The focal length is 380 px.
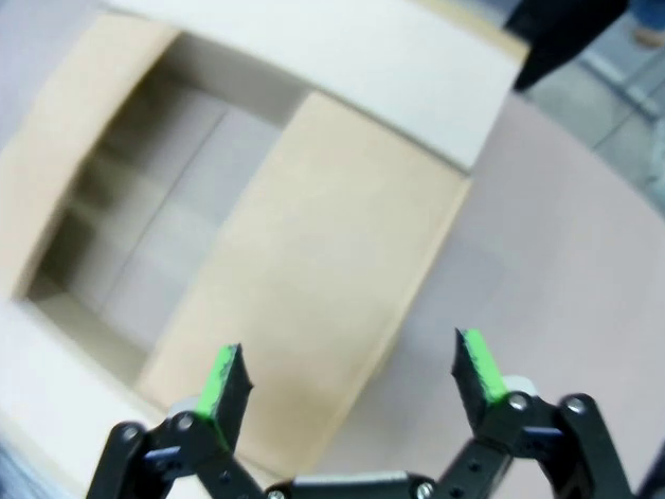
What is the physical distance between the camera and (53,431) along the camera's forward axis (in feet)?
1.021

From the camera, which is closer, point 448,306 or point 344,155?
point 344,155

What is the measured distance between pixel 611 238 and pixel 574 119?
1.296m

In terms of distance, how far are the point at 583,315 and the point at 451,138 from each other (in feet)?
0.832

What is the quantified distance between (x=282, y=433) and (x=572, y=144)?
0.424 meters

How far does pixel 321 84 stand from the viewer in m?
0.260

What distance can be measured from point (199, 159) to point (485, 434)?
354 mm

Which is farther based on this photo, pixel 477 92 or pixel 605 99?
pixel 605 99

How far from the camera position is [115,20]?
0.862ft

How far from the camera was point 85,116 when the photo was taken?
25.0cm

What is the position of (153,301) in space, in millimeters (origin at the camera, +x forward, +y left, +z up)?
(341, 174, -49)

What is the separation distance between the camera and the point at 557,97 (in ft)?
4.351

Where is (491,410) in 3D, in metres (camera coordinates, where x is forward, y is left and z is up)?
(0.091, -0.043, -0.043)

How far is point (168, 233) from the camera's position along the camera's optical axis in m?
0.350

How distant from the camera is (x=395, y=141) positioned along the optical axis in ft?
0.829

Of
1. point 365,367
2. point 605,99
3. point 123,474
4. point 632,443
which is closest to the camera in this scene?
point 123,474

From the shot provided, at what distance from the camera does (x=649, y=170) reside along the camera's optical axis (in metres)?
1.303

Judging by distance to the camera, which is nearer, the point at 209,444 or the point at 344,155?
the point at 209,444

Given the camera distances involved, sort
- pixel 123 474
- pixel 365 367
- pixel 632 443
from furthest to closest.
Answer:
1. pixel 632 443
2. pixel 365 367
3. pixel 123 474

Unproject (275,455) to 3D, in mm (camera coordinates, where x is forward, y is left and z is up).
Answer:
(219, 37, -131)

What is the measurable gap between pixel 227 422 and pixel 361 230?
156 millimetres

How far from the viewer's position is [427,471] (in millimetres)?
321

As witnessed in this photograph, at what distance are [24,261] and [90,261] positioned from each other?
0.387ft
